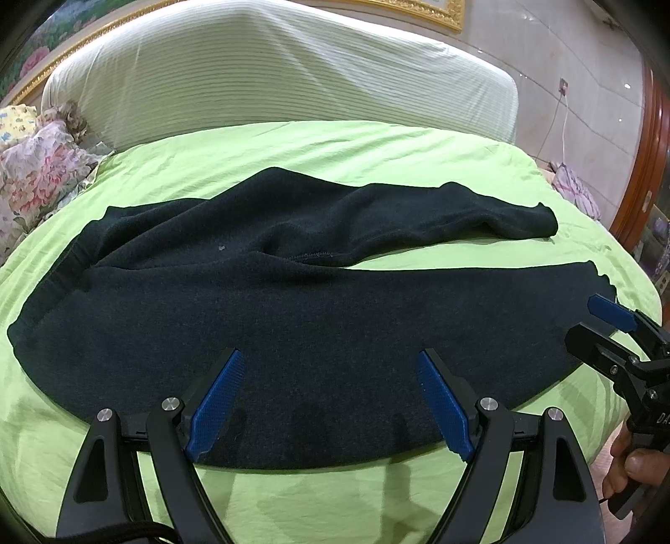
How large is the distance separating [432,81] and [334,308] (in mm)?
863

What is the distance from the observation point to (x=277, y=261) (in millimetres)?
216

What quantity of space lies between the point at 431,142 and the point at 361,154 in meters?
0.272

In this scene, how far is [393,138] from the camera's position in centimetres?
59.4

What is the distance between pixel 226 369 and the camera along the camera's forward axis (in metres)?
0.096

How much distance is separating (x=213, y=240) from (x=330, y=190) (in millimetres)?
153

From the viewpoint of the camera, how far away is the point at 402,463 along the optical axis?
0.431 ft

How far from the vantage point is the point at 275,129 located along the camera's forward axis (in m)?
0.554

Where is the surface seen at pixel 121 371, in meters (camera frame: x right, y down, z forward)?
(-0.164, 0.072, 0.144)

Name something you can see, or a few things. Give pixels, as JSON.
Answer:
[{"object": "wall socket", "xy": [563, 87]}]

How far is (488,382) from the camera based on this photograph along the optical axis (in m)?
0.164

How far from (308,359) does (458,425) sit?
0.123 meters

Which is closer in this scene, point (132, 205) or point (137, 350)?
point (137, 350)

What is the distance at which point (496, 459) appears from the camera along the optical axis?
47 millimetres

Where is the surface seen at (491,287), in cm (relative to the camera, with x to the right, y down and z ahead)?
(16.5, 0.7, 22.7)

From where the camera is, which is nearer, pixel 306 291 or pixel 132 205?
pixel 306 291

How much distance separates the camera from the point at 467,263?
0.259 m

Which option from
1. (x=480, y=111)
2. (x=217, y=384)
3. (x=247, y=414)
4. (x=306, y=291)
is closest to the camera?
(x=217, y=384)
